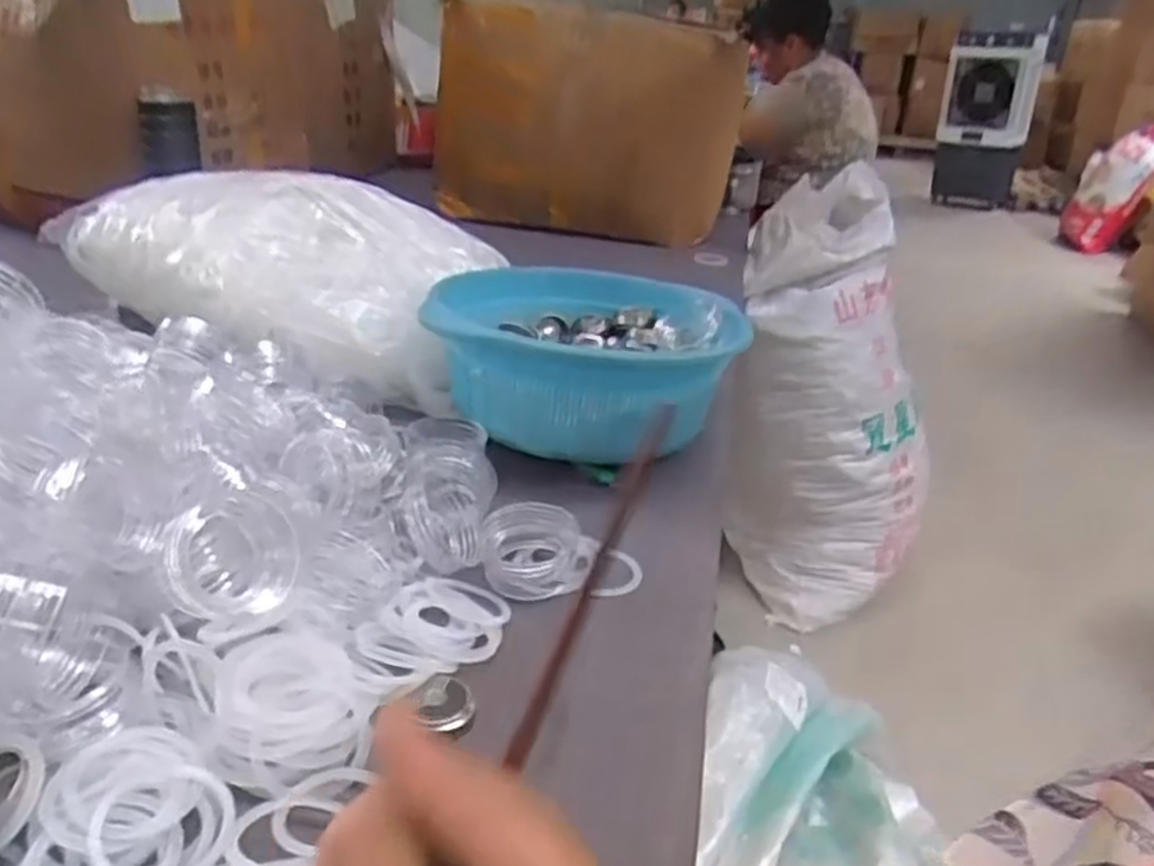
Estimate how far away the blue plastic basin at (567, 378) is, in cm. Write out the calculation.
Edges: (420, 307), (746, 349)
Physical size ≈ 30.7 cm
Size in the image = √((746 - 420)² + (349 - 307)²) = 329 px
Focal length ≈ 860 px
Depth = focal length · physical size / size in the image = 860 · 30.7 / 329 = 80.2 cm
